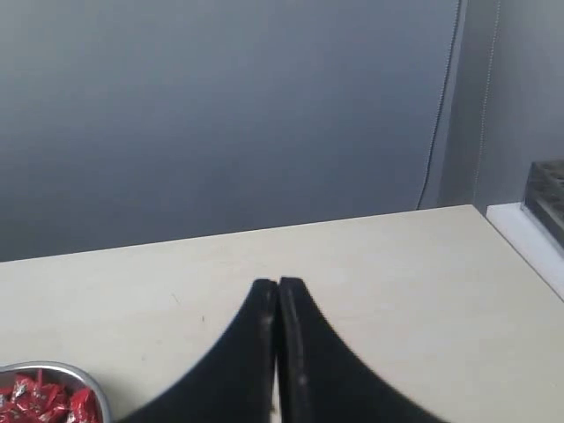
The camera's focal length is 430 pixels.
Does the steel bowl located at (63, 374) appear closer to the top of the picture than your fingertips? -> no
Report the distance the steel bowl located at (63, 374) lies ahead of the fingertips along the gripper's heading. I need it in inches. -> 10.5 inches
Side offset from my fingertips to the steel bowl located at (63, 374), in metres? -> 0.225 metres to the left
